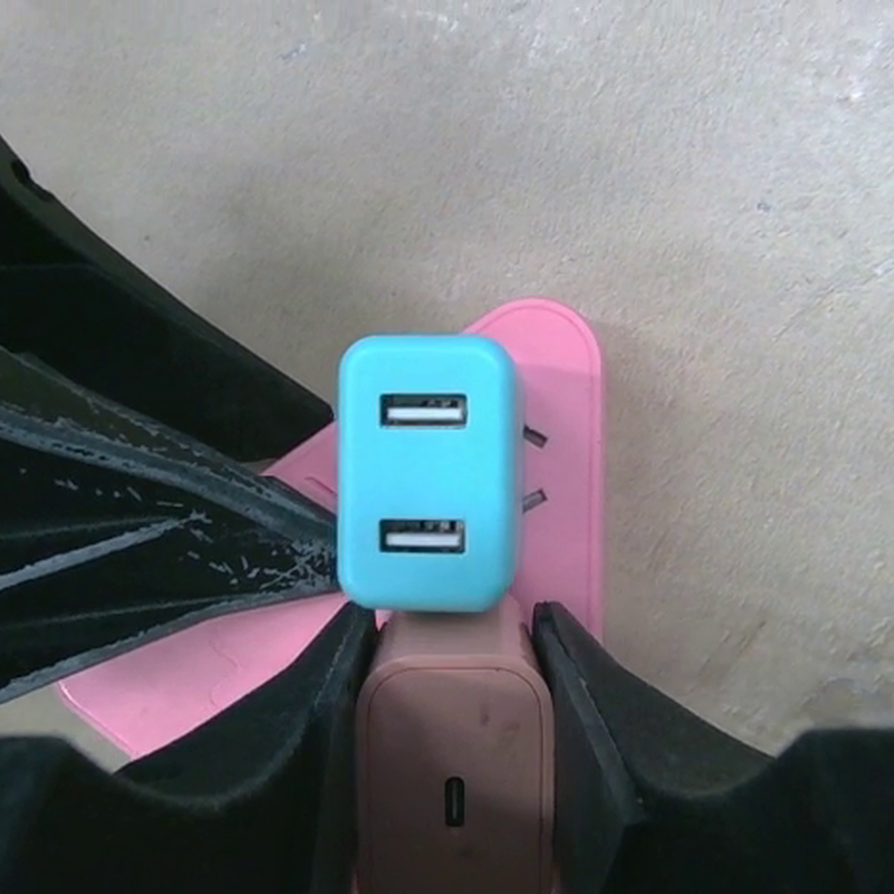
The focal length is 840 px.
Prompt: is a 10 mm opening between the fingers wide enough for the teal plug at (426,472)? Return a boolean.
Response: false

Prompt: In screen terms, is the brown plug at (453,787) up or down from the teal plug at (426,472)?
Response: down

